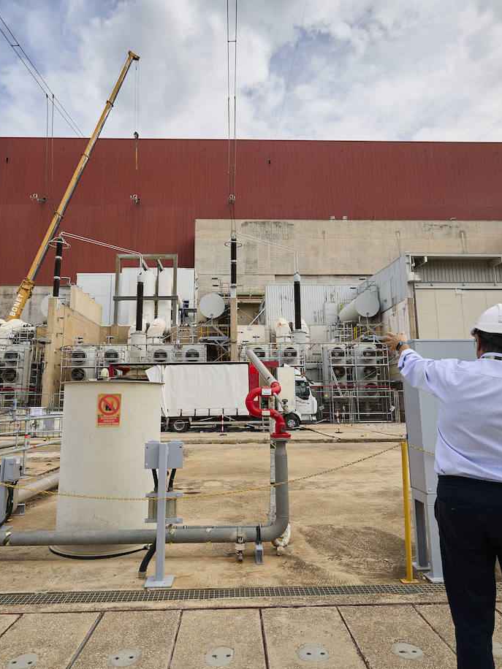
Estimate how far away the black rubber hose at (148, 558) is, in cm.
371.7
